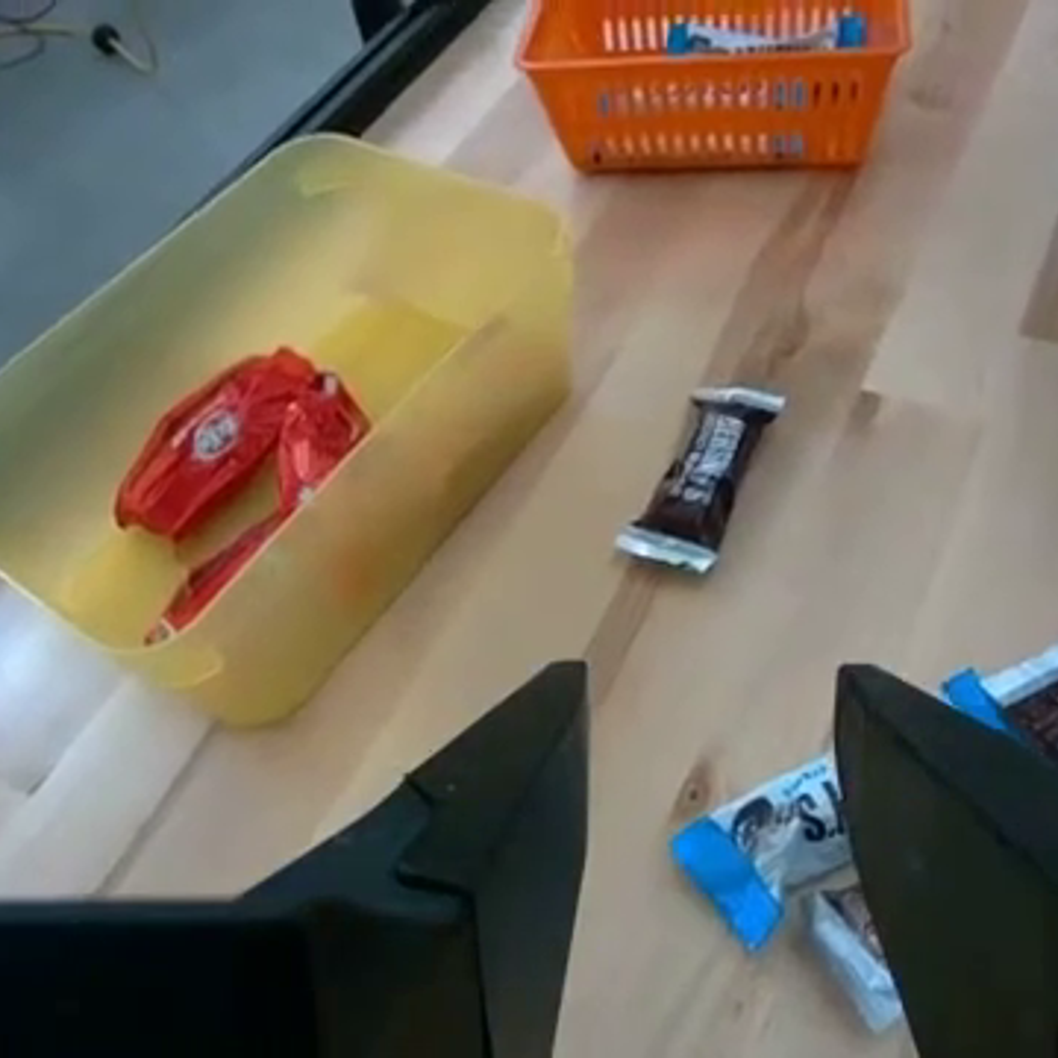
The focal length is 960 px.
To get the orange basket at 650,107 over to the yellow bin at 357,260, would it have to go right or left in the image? left
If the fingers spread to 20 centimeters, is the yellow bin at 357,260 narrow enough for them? yes
